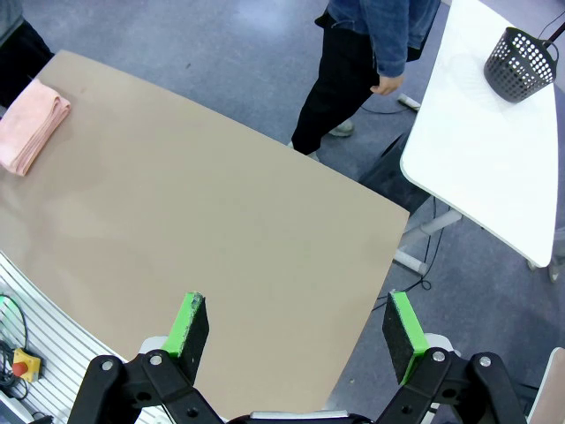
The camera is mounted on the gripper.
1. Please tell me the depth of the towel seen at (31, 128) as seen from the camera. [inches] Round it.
27 inches.
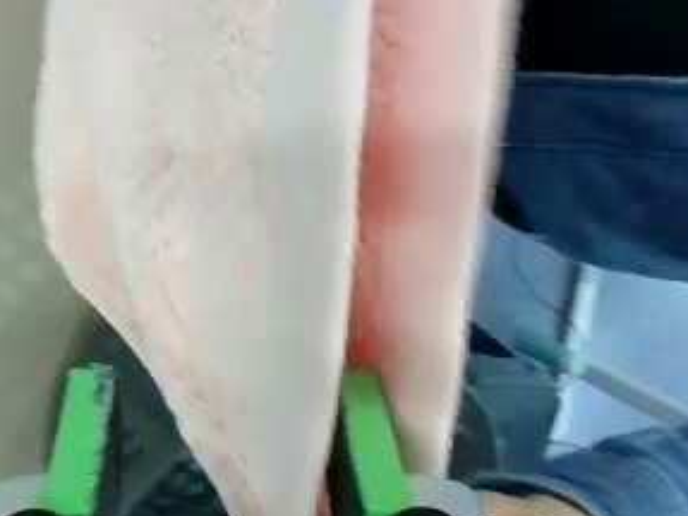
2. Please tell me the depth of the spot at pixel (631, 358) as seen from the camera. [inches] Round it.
89 inches.
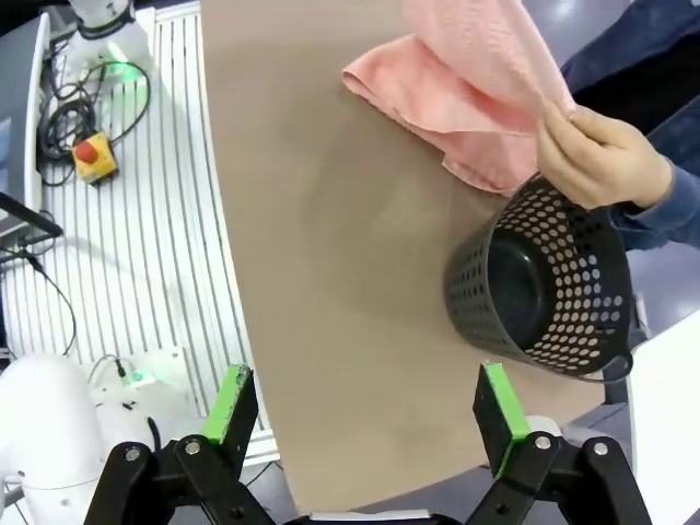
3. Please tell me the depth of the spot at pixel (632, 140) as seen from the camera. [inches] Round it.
12 inches.
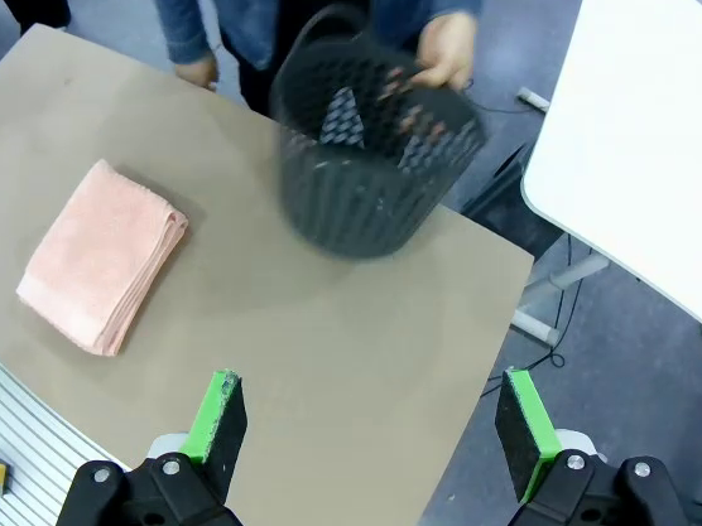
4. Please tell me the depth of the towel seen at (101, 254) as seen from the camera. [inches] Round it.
24 inches.
